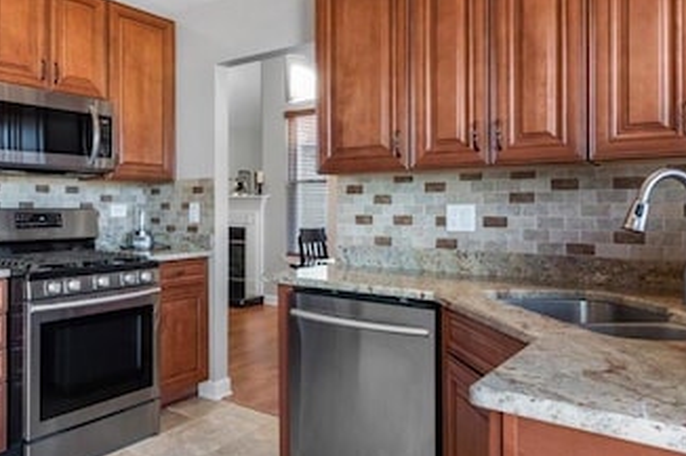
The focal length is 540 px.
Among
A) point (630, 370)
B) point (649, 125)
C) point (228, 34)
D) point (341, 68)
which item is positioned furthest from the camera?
point (228, 34)

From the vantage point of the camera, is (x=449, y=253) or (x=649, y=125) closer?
(x=649, y=125)

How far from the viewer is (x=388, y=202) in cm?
269

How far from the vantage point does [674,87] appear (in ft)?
6.28

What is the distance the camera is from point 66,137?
2.72 meters

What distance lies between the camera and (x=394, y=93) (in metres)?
2.30

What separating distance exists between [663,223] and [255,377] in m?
2.70

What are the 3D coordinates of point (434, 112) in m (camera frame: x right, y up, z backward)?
(0.33, 0.46, -2.24)

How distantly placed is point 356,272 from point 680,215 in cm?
116

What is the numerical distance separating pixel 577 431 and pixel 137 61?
3.15m

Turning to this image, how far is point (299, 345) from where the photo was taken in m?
2.28

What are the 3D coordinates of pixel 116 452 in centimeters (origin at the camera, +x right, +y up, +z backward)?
(-115, -114, -258)

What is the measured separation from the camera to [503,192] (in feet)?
8.05

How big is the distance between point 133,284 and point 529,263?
1.85m

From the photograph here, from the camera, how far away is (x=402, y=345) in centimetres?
204

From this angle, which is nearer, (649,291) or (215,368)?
(649,291)

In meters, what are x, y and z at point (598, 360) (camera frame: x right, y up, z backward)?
(0.47, -0.25, -1.20)

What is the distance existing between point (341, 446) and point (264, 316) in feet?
13.2

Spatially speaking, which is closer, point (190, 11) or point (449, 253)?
point (449, 253)

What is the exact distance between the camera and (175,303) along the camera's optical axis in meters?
3.15

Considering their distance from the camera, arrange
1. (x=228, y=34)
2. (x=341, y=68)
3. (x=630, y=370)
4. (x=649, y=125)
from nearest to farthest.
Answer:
(x=630, y=370) → (x=649, y=125) → (x=341, y=68) → (x=228, y=34)

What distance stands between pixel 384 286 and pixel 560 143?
30.4 inches

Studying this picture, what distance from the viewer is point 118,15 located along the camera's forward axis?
10.1 ft
